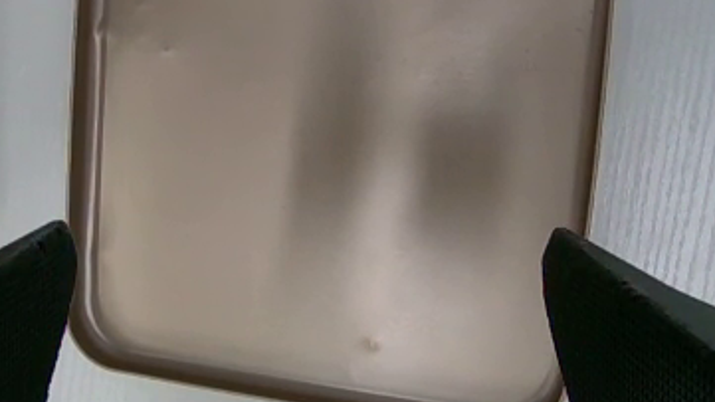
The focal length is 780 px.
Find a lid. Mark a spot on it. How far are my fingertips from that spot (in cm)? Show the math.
Where the fingertips would meet: at (305, 243), depth ≈ 14.9 cm
Lid: at (337, 131), depth ≈ 27.5 cm
Forward = object depth - fingertip depth = 27.5 - 14.9 = 12.6 cm
Right of the fingertips ≈ 0.9 cm
Down from the fingertips ≈ -2.4 cm
Distance = √(forward² + right² + down²) = √(12.6² + 0.9² + (-2.4)²) = 12.9 cm
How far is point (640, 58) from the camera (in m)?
0.251
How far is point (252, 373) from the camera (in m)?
0.291
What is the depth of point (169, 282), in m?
0.296
